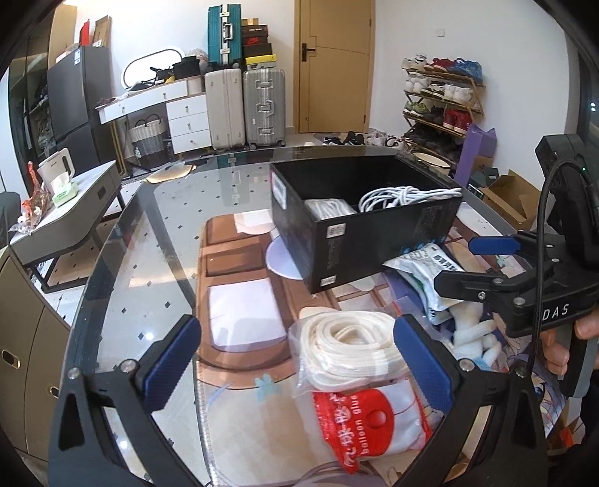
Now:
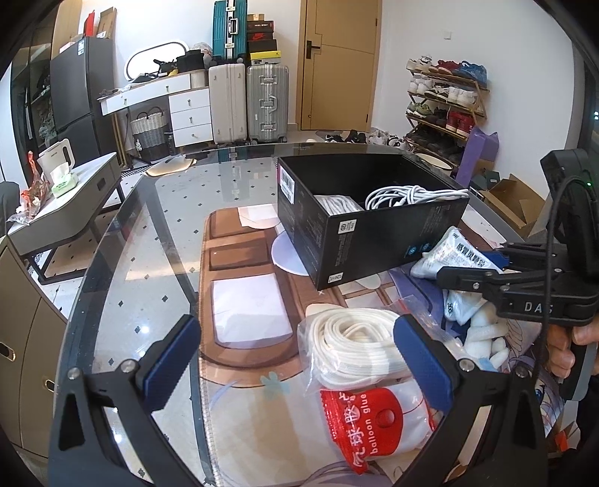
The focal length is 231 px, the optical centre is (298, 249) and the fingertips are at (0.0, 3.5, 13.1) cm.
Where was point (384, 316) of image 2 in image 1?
[376, 318]
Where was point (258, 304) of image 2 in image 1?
[252, 308]
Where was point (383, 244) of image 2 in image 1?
[375, 246]
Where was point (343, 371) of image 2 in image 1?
[333, 373]
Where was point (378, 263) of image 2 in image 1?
[371, 265]
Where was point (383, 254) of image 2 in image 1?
[375, 256]
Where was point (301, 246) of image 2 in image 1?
[294, 250]
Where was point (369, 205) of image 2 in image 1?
[363, 207]
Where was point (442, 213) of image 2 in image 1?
[435, 213]
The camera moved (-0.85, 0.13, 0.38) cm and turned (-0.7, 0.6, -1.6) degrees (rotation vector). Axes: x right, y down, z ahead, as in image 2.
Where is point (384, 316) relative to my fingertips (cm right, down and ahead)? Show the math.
In image 1: (376, 318)
Lens distortion: too large to triangulate
Depth ≈ 15.2 cm
Right of the camera ≈ 6.2 cm
Down from the camera ≈ 4.9 cm
From the fingertips = (right, down, depth) − fingertips = (6.2, 4.9, 15.2) − (0.0, 3.5, 13.1) = (6.2, 1.4, 2.1) cm
Would closing now pinch that exact spot? no
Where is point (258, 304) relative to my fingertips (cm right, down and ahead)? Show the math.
In image 1: (252, 308)
Lens distortion: small
Corrected for the turn = (252, 308) rotated by (0.7, -0.6, 1.6) degrees = (248, 304)
Shift in x = 248 − 258 = -10 px
Pixels from centre = 248 − 298 = -50 px
Depth = (focal length × move right − pixels from centre × move ahead) / shift = (231 × (-0.85) − (-50) × 0.38) / (-10) = (-196.35 − (-19)) / (-10) = -177.35 / (-10) = 17.7 cm
Right of the camera ≈ -3.2 cm
Down from the camera ≈ 4.4 cm
From the fingertips = (right, down, depth) − fingertips = (-3.2, 4.4, 17.7) − (0.0, 3.5, 13.1) = (-3.2, 0.9, 4.6) cm
Would closing now pinch that exact spot? no
